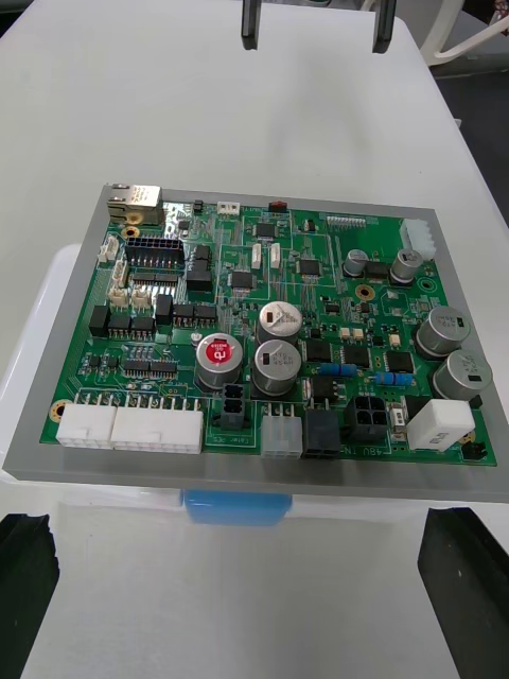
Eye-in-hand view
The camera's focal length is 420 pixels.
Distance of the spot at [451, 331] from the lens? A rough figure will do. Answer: 7 inches
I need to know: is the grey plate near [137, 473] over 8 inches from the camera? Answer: No
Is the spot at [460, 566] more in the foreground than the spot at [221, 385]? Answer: Yes
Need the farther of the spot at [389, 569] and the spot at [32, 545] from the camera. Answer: The spot at [389, 569]
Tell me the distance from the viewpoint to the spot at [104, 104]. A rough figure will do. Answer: 23 inches
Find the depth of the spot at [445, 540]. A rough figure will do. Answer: 4 inches
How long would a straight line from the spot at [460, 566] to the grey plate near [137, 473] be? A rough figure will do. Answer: 4 inches
